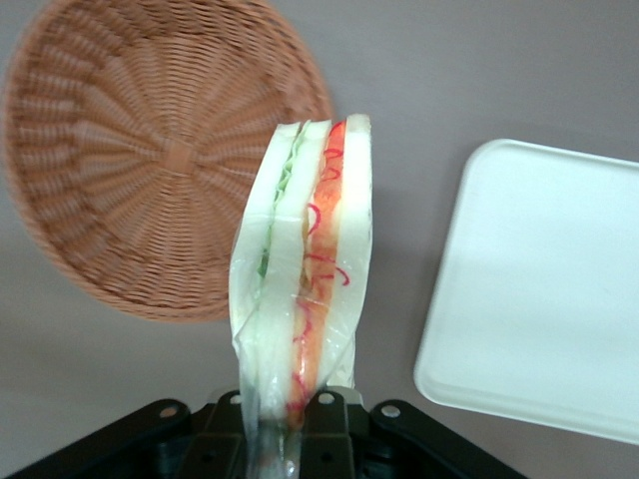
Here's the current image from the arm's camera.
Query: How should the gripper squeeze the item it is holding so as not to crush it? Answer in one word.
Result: Gently
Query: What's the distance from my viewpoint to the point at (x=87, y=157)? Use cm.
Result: around 37 cm
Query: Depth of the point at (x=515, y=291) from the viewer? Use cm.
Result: around 37 cm
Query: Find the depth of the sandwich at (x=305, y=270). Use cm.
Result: around 13 cm
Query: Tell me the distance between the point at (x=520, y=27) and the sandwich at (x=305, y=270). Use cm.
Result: around 33 cm
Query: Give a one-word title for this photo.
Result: Sandwich
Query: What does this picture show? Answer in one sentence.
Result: A black gripper holds a wrapped sandwich above a grey surface, with a round woven basket on the left and a white tray on the right.
